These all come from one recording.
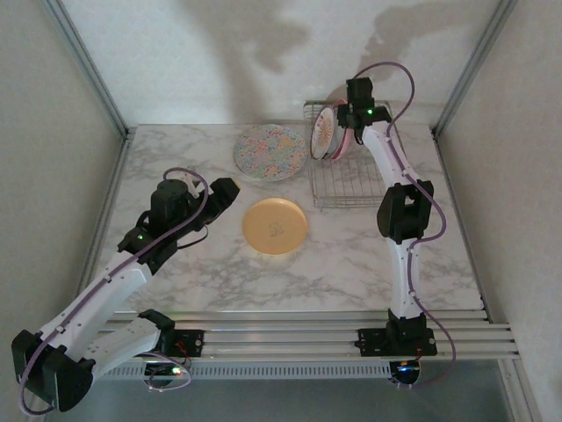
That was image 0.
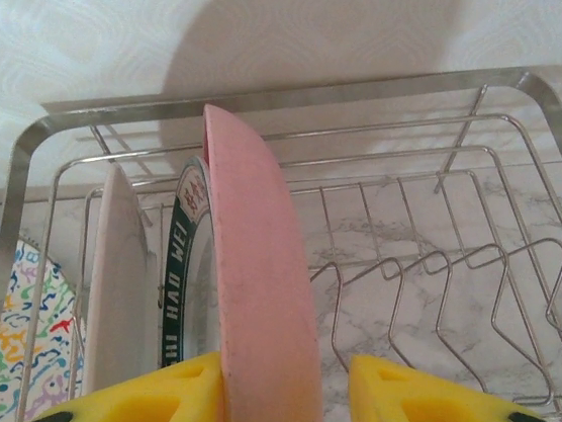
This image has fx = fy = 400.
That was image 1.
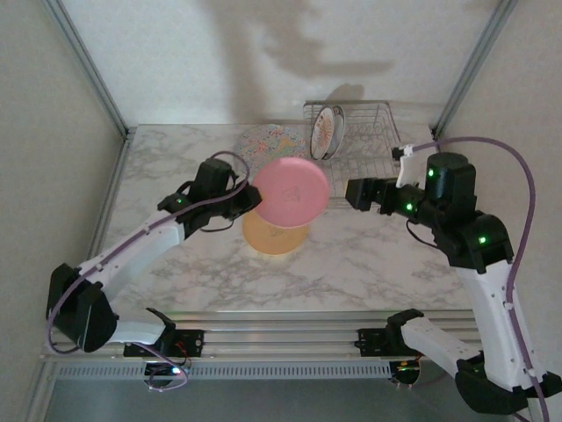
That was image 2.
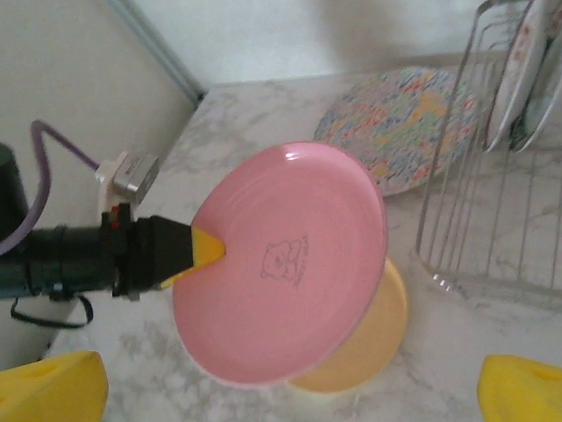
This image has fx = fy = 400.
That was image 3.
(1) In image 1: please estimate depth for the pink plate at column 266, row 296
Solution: 88 mm
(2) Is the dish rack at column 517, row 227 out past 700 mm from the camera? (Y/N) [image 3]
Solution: N
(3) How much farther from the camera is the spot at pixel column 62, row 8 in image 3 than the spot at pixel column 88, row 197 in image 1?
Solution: 448 mm
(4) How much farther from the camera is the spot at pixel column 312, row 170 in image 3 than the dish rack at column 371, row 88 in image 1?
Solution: 103 mm
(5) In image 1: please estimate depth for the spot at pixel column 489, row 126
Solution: 274 mm
